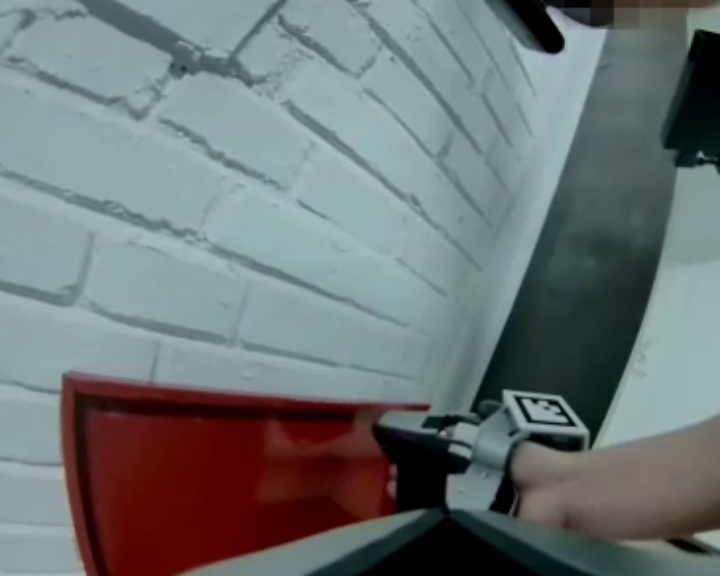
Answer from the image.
From the camera, how far is the spot at <663, 374>? (Unit: inches) 70.6 inches
Quick one: the spot at <359, 240> or the spot at <591, 207>, which is farther out from the camera? the spot at <591, 207>
What's the camera depth reading for the spot at <484, 107>? (Unit: inches) 14.4 inches
Work out how far the spot at <319, 313> is from the camera's viewpoint. (Unit: inches) 11.4 inches
